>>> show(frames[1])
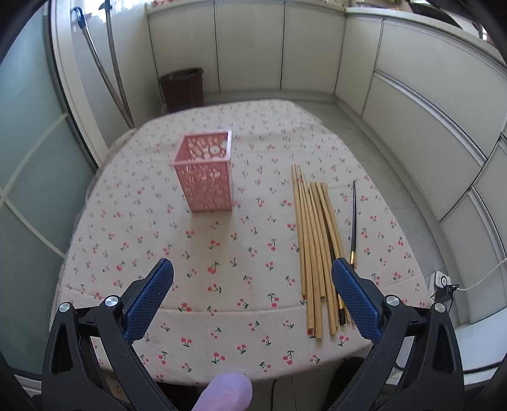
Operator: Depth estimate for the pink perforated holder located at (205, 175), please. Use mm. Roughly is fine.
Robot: 241 millimeters
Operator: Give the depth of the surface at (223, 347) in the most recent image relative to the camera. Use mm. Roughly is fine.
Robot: 180 millimeters
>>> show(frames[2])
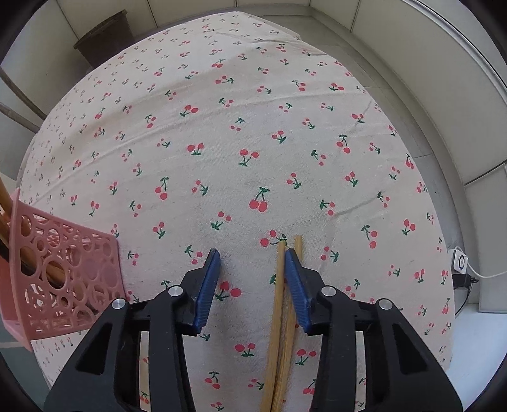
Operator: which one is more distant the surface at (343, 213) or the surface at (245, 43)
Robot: The surface at (245, 43)
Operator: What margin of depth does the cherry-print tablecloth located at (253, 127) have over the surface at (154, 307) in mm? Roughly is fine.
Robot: 86 millimeters
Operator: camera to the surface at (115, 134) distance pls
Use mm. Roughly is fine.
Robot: 156 millimeters
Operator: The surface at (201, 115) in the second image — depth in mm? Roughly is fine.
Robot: 154 millimeters
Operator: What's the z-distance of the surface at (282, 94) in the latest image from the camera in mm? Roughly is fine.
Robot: 158 millimeters
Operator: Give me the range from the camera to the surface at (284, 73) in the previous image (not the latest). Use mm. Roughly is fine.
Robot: 1033 millimeters
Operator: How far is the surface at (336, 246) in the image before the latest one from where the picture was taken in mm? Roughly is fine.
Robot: 257 millimeters
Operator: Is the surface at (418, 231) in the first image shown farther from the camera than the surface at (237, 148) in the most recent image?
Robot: Yep
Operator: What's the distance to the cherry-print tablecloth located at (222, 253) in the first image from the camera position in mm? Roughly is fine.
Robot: 258 millimeters
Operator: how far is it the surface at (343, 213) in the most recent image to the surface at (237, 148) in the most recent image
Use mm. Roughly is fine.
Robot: 92 millimeters
